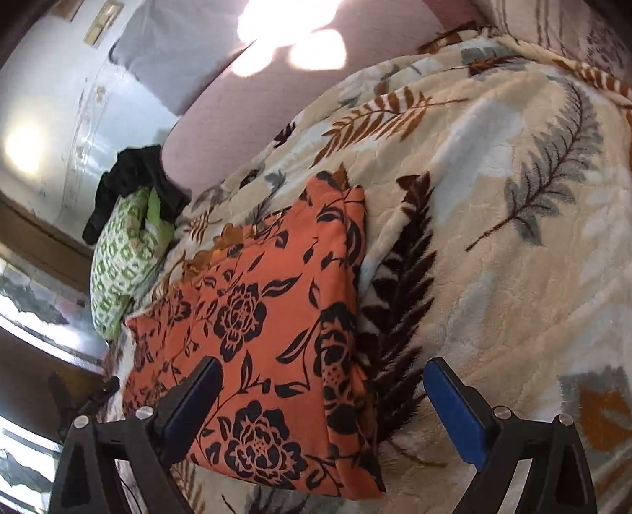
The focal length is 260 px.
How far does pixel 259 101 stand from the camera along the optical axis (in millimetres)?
386

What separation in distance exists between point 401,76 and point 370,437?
40.5 centimetres

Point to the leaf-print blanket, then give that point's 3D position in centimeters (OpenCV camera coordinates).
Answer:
(526, 198), at (14.0, -4.4, 12.8)

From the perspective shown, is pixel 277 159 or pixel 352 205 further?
pixel 277 159

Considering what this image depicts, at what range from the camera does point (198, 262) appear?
380 mm

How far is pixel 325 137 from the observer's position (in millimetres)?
325

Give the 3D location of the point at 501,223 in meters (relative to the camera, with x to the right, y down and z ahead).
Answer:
(0.119, -0.025, 0.134)

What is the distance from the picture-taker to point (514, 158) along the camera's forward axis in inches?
5.65

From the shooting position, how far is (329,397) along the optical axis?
0.12m

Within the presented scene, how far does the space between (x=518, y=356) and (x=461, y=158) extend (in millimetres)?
149

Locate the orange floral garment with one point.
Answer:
(266, 332)

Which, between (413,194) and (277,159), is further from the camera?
(277,159)

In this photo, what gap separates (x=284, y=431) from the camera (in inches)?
4.75

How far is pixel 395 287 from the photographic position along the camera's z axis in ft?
0.55

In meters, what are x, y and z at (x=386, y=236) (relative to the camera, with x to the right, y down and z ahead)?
(0.050, -0.016, 0.180)

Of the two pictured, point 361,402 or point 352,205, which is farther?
point 352,205

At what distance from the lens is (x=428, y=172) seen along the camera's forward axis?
0.18m

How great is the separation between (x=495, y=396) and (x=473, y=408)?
0.161ft

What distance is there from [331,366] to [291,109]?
15.92 inches
